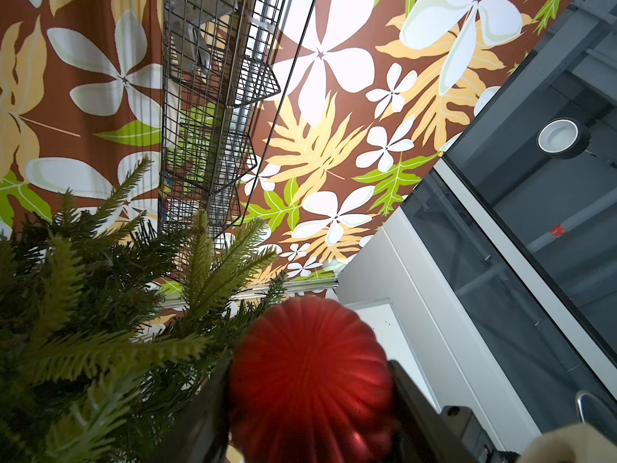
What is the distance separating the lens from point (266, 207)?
635mm

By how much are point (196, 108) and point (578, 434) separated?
48.5 cm

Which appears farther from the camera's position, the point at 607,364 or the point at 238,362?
the point at 607,364

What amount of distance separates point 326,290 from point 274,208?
0.545 m

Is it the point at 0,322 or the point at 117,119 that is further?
the point at 117,119

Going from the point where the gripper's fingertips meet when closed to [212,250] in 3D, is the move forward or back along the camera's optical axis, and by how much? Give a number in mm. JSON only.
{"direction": "forward", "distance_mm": 128}

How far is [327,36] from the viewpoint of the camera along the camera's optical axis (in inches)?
15.51

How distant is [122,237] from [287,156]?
0.377 meters

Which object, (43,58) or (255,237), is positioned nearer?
(255,237)

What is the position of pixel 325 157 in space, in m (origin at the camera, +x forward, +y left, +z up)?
(0.573, -0.038, 0.154)

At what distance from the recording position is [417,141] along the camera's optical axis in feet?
2.046

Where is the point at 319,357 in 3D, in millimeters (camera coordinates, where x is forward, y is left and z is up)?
(75, -3, -34)

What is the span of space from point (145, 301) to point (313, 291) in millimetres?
932

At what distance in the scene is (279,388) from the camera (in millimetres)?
71

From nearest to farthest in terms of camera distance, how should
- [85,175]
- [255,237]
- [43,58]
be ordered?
1. [255,237]
2. [43,58]
3. [85,175]

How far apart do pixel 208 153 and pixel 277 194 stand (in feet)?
0.607

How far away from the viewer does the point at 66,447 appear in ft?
0.285

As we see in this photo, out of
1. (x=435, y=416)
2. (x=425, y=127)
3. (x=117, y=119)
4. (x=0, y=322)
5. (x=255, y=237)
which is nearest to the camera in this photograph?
(x=435, y=416)

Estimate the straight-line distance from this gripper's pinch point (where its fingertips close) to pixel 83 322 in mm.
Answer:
124

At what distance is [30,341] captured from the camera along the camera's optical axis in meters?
0.125

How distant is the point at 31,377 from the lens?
0.111 metres

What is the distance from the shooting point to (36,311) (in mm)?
133

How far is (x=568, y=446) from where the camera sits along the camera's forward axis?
0.083m

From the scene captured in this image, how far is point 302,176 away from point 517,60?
0.500m

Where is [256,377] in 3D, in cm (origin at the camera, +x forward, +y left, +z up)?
(7.3, 1.5, -3.8)

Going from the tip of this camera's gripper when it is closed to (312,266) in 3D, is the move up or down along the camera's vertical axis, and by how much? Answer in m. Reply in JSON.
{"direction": "down", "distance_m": 0.069}

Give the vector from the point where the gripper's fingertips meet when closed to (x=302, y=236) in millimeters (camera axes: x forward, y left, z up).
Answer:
(687, 17, 35)
